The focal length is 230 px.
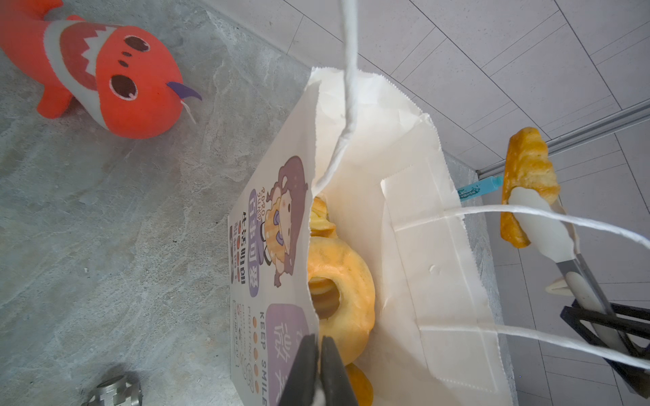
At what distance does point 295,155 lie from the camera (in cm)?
12.4

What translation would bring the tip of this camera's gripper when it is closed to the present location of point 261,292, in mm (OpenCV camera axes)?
(-38, 2, 71)

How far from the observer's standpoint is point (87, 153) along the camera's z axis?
0.282 m

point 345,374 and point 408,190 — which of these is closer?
point 345,374

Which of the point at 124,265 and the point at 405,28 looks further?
the point at 405,28

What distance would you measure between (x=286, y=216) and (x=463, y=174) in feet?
2.829

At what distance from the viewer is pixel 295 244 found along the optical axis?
11.5cm

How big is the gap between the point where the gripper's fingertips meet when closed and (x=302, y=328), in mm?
10

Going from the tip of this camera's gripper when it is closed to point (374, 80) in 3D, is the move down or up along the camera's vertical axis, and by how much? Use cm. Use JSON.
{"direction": "up", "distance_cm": 12.9}

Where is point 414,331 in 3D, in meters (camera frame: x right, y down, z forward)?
(0.081, 0.089, 0.184)

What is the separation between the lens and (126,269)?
0.272 m

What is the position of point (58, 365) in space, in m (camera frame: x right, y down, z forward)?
(-0.259, 0.142, 0.226)

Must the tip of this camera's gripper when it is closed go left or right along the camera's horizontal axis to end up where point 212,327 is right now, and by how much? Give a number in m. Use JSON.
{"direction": "left", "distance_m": 0.136}

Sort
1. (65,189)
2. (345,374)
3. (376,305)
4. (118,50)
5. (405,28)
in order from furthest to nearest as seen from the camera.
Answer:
(405,28)
(65,189)
(118,50)
(376,305)
(345,374)

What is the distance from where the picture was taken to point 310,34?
0.519 metres

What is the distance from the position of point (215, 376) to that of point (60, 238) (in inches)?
9.18

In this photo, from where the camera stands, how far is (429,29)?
1.587 ft

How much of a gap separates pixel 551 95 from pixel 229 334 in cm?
87.3

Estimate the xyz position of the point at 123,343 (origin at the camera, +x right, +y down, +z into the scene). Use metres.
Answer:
(-0.216, 0.136, 0.254)

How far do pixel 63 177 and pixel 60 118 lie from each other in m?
0.073

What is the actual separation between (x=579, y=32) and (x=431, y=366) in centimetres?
68.8

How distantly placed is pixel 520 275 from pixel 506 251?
0.267ft

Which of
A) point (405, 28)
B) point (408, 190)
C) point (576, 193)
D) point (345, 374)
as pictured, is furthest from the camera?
point (576, 193)

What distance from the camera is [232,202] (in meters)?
0.355

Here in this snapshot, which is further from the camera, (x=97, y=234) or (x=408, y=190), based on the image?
(x=97, y=234)

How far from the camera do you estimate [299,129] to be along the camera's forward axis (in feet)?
0.407

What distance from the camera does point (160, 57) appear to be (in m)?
0.272
